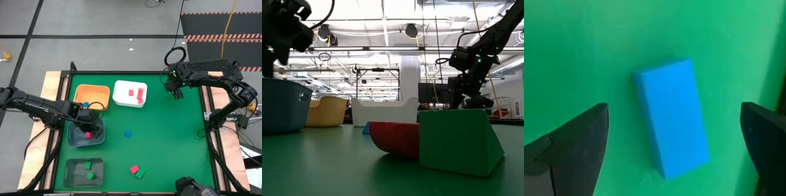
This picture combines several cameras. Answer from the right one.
Let me know the depth of the blue bar at <673, 117>. Report lengths in inches. approx. 5.0 in
Up or down from the gripper's aim in the wrist cam: how far to the blue bar at <673, 117>? Report lengths in inches. down 0.5 in
